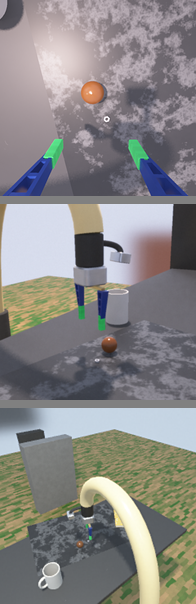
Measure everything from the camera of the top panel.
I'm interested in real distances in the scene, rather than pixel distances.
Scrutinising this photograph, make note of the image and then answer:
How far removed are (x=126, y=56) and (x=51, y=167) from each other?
0.644 ft

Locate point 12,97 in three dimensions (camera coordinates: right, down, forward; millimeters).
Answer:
(-164, -1, 223)

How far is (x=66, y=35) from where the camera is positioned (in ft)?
0.672

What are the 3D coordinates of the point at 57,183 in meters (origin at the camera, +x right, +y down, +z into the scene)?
(-0.089, 0.189, 0.258)

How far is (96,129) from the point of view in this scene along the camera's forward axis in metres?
0.237

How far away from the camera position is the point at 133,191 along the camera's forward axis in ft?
0.866

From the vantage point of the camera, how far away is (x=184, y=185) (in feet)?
0.864

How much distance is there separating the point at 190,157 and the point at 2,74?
405mm

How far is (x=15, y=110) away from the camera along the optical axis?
22.7cm

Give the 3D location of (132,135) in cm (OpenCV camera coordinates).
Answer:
(6.8, 7.5, 24.0)

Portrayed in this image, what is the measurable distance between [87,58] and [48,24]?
0.088 m

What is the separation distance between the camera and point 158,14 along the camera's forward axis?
0.202m

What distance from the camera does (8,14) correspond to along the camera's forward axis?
197mm

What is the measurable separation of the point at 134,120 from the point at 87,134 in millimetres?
96

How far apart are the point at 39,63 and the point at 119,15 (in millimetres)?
162

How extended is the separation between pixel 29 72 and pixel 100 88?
0.136 m

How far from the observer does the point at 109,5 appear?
0.651 feet

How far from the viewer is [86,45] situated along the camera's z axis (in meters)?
0.208
